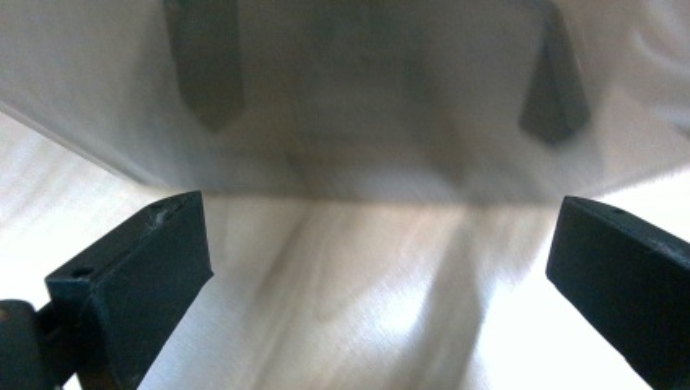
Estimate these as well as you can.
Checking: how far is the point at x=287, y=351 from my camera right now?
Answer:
11 centimetres
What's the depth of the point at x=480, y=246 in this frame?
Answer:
13 centimetres
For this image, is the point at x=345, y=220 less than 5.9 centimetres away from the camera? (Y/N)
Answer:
N
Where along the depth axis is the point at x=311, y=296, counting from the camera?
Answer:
12 centimetres
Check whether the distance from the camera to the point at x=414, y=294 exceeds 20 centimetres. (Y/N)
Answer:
N
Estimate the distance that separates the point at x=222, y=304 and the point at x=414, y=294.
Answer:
7 centimetres
